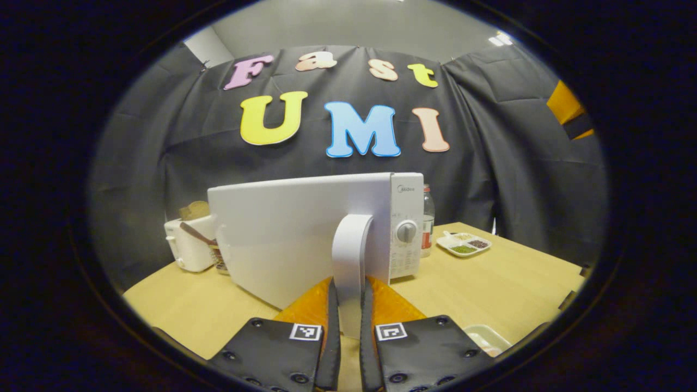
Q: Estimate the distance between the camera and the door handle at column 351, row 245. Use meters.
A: Roughly 0.111 metres from the viewpoint.
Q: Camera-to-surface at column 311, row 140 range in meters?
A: Its depth is about 0.722 metres.
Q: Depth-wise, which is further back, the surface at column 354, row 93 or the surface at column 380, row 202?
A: The surface at column 354, row 93 is the farther one.
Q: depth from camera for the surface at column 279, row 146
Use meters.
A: Maybe 0.696 metres.
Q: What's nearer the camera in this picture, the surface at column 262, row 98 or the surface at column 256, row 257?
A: The surface at column 256, row 257, it seems.
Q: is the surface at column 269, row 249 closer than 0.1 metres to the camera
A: no
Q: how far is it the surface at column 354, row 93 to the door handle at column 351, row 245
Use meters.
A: 0.927 metres or so.
